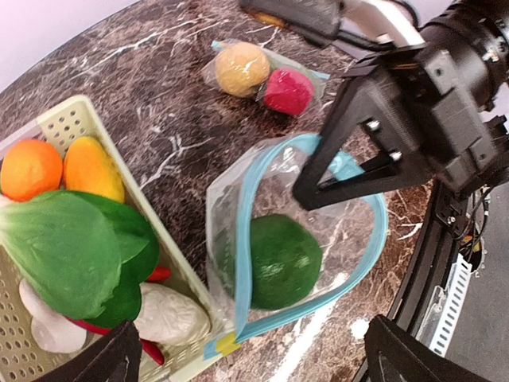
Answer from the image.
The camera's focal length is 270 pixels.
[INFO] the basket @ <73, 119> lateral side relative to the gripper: left
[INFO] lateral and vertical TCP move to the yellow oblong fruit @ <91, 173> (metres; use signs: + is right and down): -0.16, -0.01
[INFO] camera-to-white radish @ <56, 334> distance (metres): 0.21
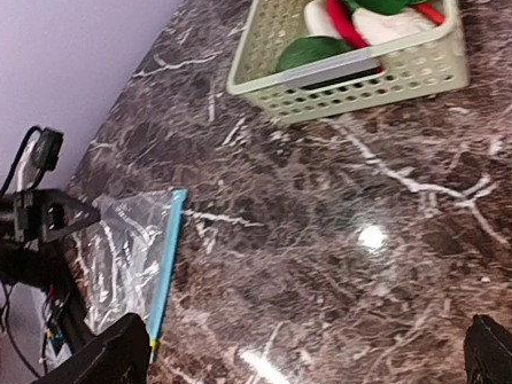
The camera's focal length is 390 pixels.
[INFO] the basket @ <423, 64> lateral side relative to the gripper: right
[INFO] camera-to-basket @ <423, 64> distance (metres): 0.29
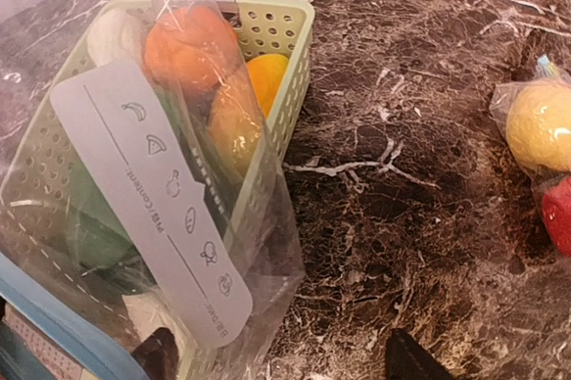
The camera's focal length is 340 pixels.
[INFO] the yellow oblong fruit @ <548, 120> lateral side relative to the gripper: right
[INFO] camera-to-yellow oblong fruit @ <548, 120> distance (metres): 0.18
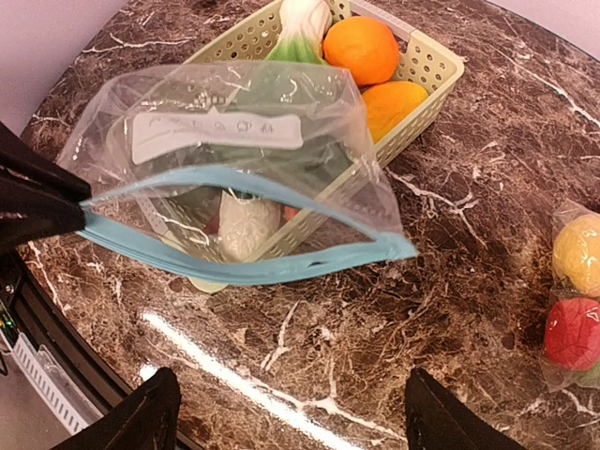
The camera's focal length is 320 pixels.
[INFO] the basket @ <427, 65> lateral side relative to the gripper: right
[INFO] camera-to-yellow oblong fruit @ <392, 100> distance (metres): 0.26
